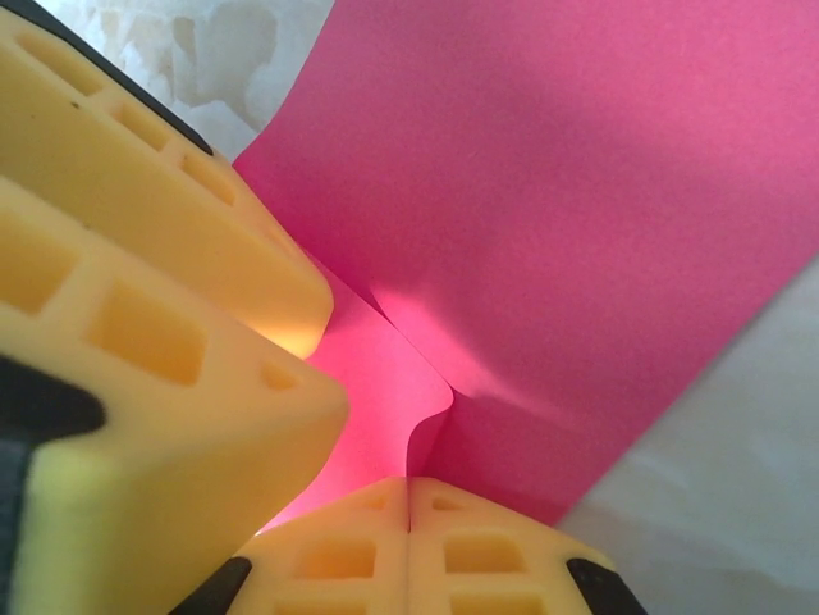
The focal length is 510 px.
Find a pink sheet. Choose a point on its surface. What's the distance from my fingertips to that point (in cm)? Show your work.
Where the fingertips would meet: pixel (413, 503), depth ≈ 9.3 cm
Pink sheet: pixel (567, 188), depth ≈ 8.0 cm
Forward = object depth - fingertip depth = 8.0 - 9.3 = -1.3 cm
Right of the fingertips ≈ 2.4 cm
Down from the fingertips ≈ -5.5 cm
Distance = √(forward² + right² + down²) = √((-1.3)² + 2.4² + (-5.5)²) = 6.1 cm
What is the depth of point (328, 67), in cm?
10.4
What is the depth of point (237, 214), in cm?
7.1
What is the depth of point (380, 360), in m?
0.098
